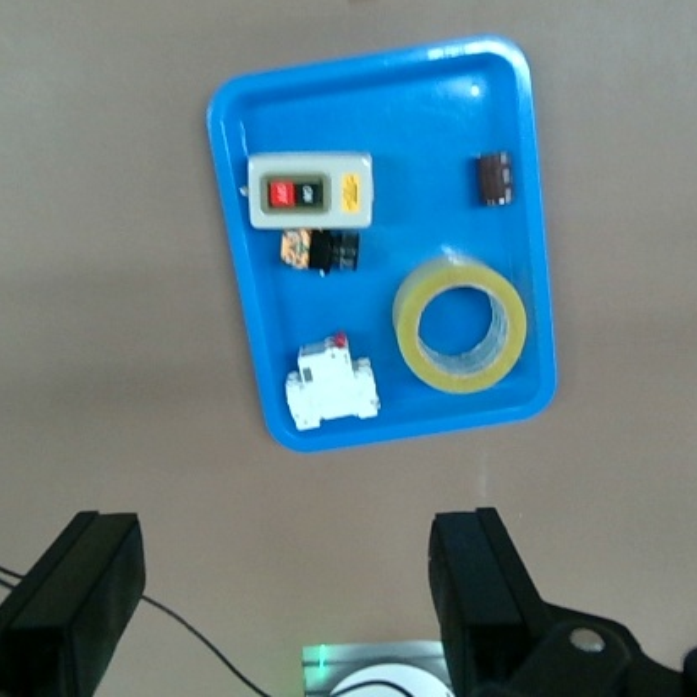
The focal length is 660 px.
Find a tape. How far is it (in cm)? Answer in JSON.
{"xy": [471, 371], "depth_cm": 56.8}
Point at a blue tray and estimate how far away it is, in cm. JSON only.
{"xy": [427, 109], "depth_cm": 55.3}
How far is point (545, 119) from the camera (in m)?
0.56
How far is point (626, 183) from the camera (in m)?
0.57
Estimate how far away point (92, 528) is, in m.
0.18
